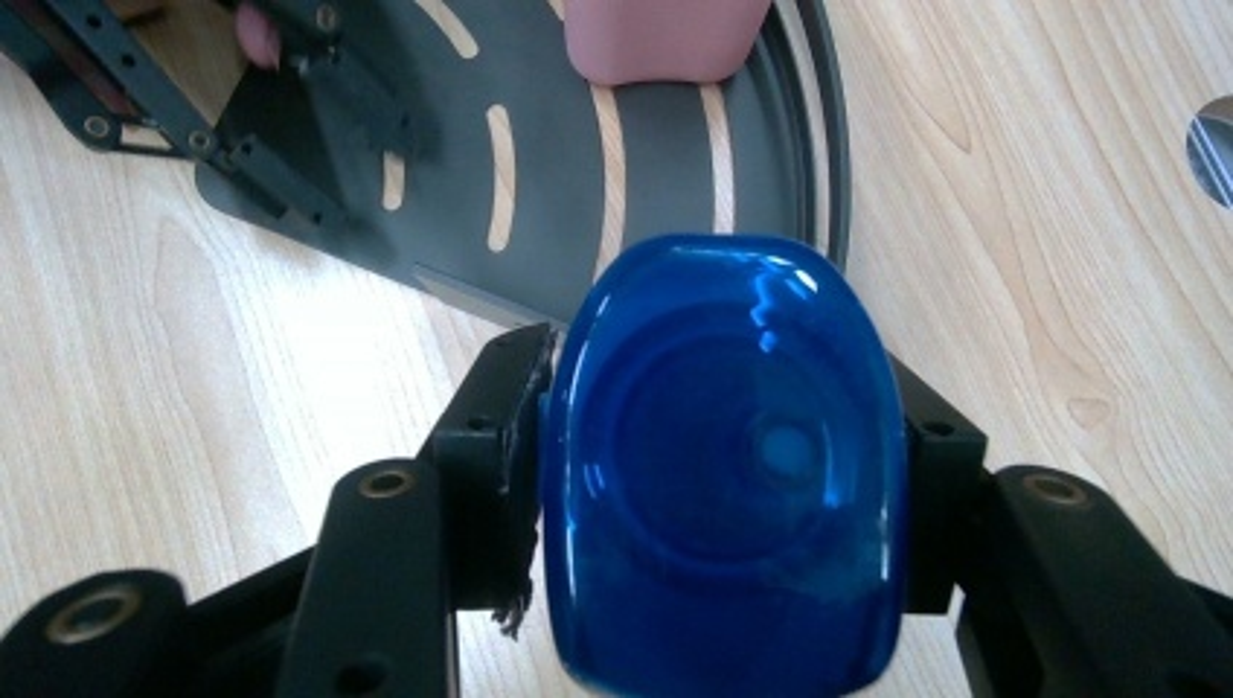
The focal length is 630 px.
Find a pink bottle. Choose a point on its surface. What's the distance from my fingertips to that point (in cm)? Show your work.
Where the fingertips would meet: pixel (665, 384), depth ≈ 11.2 cm
Pink bottle: pixel (635, 39), depth ≈ 20.0 cm
Ahead = object depth - fingertip depth = 20.0 - 11.2 = 8.8 cm
Right of the fingertips ≈ -0.3 cm
Down from the fingertips ≈ -10.4 cm
Distance = √(ahead² + right² + down²) = √(8.8² + (-0.3)² + (-10.4)²) = 13.6 cm
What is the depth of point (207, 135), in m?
0.173
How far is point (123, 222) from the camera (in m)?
0.222
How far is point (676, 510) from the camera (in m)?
0.068
